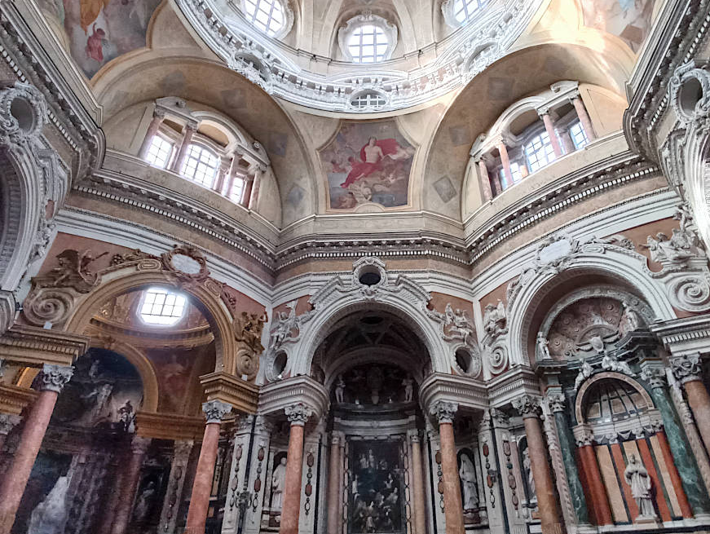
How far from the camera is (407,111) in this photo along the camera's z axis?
1775 cm

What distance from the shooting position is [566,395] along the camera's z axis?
13.2m

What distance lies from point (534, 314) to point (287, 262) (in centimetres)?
790

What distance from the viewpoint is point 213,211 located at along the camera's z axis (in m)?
15.5

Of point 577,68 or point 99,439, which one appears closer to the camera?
point 577,68

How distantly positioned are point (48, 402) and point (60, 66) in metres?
7.65

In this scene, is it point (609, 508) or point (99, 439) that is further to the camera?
point (99, 439)

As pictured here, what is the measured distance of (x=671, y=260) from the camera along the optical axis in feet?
38.5

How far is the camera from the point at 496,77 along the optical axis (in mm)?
16845

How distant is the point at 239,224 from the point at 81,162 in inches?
181

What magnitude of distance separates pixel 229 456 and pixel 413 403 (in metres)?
6.31

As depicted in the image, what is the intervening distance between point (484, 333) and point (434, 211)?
4708mm

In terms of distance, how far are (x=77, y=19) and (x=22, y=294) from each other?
274 inches

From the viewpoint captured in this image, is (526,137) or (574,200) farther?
(526,137)

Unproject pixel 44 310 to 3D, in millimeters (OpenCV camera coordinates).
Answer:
(-7070, 949, 12196)

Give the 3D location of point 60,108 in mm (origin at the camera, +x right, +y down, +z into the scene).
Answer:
(-6919, -3757, 12254)

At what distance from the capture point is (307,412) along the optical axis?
14.3m

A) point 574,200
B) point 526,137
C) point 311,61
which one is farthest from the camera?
point 311,61

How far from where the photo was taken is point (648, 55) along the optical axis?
1108 cm

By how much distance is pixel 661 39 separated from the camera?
1058cm

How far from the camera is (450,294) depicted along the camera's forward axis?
1591cm

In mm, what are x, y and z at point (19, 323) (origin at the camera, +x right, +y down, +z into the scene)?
(-7367, 1200, 11796)

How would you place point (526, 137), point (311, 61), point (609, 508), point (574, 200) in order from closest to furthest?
point (609, 508) < point (574, 200) < point (526, 137) < point (311, 61)
